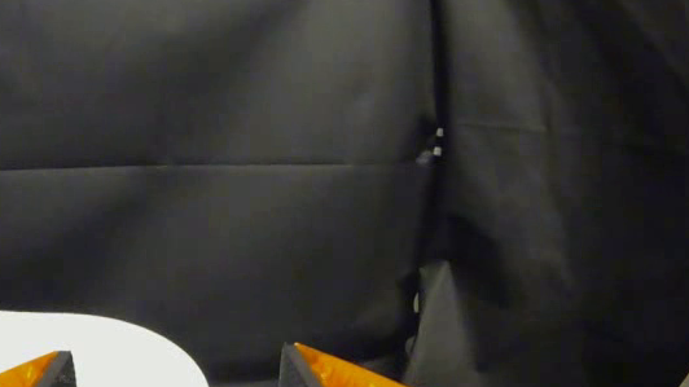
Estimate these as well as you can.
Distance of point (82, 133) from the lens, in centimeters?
57.8
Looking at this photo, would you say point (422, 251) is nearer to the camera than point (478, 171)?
No.
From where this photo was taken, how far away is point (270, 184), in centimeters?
74.5
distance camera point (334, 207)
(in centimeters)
81.8
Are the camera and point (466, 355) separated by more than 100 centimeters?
No.
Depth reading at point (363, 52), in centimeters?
79.6
